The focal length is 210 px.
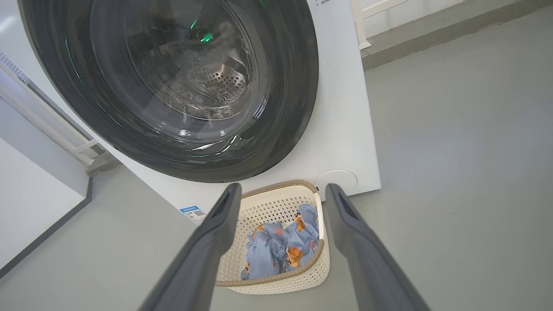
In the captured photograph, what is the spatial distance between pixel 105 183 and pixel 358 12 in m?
1.859

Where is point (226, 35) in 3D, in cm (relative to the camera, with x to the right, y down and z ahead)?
(-8.2, -19.7, 35.2)

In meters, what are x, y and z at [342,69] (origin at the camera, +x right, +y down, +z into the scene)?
(0.109, -0.139, 0.350)

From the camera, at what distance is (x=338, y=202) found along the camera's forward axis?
95 mm

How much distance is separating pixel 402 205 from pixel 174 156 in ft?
1.752

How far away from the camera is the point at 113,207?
113.5 centimetres

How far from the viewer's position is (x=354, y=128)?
0.422m

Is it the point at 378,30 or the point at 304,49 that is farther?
the point at 378,30

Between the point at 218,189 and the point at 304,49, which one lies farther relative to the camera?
the point at 218,189

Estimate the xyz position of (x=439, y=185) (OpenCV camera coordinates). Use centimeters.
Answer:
(38.1, 7.5, 49.5)

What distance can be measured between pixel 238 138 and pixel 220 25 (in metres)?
0.198

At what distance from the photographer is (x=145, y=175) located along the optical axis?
1.805 ft

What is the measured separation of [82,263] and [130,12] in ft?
3.457

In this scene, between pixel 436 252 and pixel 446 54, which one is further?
pixel 446 54

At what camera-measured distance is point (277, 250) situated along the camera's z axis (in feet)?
1.532

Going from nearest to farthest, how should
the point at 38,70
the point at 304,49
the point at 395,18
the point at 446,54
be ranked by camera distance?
the point at 304,49, the point at 38,70, the point at 446,54, the point at 395,18

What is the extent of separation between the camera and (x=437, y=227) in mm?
432

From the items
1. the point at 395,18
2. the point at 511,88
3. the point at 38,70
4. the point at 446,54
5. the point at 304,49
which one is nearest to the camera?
the point at 304,49

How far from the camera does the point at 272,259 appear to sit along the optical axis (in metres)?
0.455

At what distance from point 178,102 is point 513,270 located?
0.690 metres

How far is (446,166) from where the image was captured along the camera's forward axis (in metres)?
0.522

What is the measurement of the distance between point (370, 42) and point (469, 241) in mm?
1056

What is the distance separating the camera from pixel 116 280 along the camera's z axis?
70.6cm
